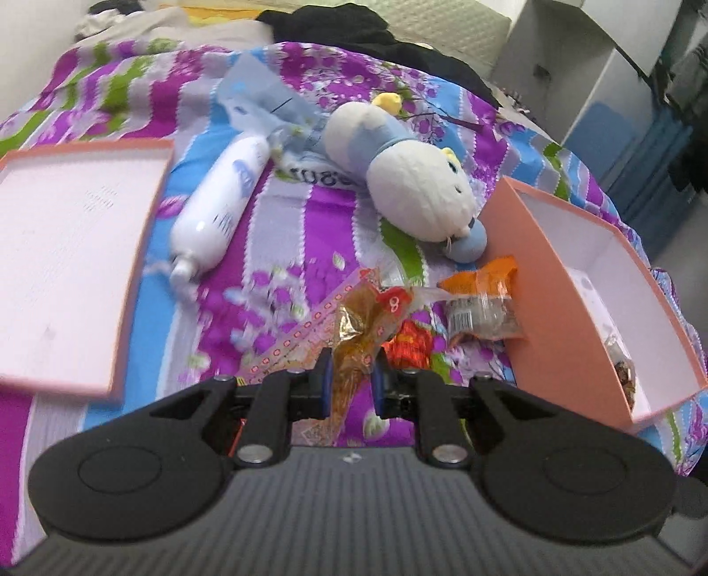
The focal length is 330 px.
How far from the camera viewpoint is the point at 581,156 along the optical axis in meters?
1.475

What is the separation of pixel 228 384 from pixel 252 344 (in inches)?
6.41

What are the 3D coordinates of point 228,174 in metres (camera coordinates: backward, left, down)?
(-0.327, 0.134, -0.111)

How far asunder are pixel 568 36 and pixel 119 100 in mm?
2417

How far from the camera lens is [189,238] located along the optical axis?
268 millimetres

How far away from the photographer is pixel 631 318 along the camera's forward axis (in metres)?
0.418

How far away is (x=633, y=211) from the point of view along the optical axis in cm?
171.0

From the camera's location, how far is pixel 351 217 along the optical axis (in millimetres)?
418

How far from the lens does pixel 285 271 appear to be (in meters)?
0.325

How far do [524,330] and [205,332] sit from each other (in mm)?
315

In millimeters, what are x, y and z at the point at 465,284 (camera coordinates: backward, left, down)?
(-350, -124, 8)

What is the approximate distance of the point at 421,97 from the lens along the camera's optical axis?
1.833ft

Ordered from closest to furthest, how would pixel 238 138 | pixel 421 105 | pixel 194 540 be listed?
pixel 194 540
pixel 238 138
pixel 421 105

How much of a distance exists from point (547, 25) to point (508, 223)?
2110mm

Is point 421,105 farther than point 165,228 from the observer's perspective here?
Yes

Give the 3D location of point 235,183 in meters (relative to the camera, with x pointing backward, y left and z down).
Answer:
(-0.328, 0.125, -0.101)

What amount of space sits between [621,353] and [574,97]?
1.912 m

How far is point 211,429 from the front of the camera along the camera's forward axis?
0.069 m

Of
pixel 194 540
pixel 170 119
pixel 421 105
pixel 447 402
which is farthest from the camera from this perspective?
pixel 421 105

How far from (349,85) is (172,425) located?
1.950 feet

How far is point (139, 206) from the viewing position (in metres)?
0.320

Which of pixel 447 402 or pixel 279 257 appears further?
pixel 279 257

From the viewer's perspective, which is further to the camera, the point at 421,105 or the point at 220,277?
the point at 421,105
